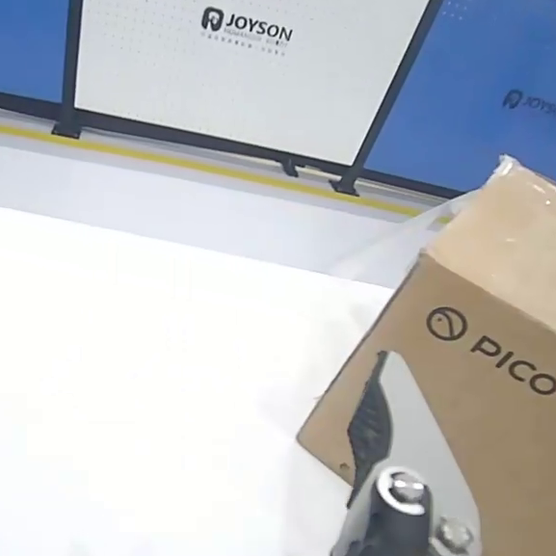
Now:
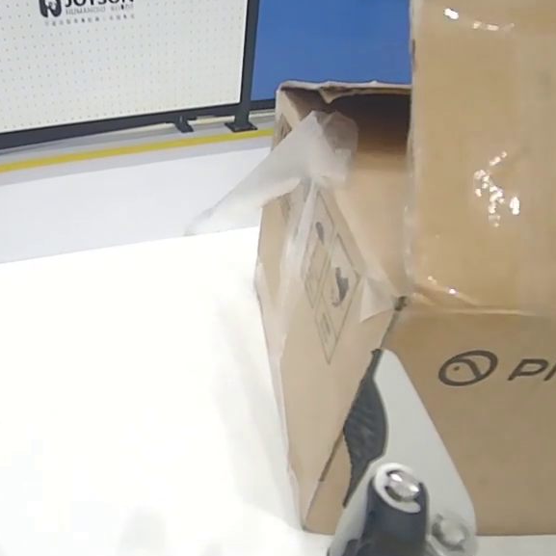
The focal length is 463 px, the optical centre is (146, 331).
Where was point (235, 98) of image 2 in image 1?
[348, 161]
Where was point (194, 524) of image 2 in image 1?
[300, 517]
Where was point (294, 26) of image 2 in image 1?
[429, 114]
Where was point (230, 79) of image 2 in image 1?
[350, 142]
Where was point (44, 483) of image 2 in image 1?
[176, 437]
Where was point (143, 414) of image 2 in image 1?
[266, 412]
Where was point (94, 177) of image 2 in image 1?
[193, 188]
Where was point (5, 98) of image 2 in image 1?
[138, 88]
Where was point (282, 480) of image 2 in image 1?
hidden
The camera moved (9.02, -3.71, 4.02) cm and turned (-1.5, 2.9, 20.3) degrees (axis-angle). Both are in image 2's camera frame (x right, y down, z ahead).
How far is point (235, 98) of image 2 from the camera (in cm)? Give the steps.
Match in image 1: (348, 161)
Lens distortion: small
Without the rotation = (348, 161) rotated by (1.5, -2.9, -20.3) degrees = (251, 95)
Shift in x = 251 - 235 = 16 px
Pixels from centre = 251 - 146 = 105 px
Depth = (focal length * move right - pixels from centre * move ahead) / shift = (463 * 9.02 - 105 * 4.02) / 16 = (4176.26 - 422.1) / 16 = 3754.16 / 16 = 234.6 cm
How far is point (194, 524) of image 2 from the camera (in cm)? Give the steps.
Match in image 1: (300, 517)
Lens distortion: small
Without the rotation = (300, 517) rotated by (1.5, -2.9, -20.3) degrees = (325, 441)
Shift in x = 325 - 194 = 131 px
Pixels from centre = 325 - 146 = 179 px
Depth = (focal length * move right - pixels from centre * move ahead) / shift = (463 * 9.02 - 179 * 4.02) / 131 = (4176.26 - 719.58) / 131 = 3456.68 / 131 = 26.4 cm
